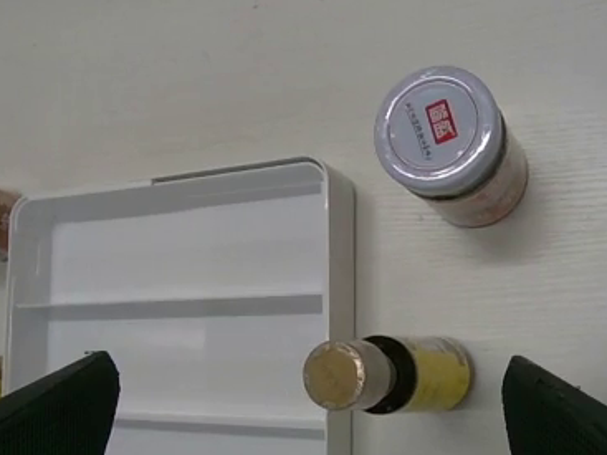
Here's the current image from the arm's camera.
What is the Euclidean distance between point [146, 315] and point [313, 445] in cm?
16.3cm
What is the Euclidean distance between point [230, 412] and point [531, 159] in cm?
25.4cm
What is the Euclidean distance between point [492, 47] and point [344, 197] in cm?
12.9cm
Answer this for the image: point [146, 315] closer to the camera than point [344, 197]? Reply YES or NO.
NO
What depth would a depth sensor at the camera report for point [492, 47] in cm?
40.5cm
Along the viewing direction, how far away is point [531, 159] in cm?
37.9cm
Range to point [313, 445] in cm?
40.2cm
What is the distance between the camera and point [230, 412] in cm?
43.5cm
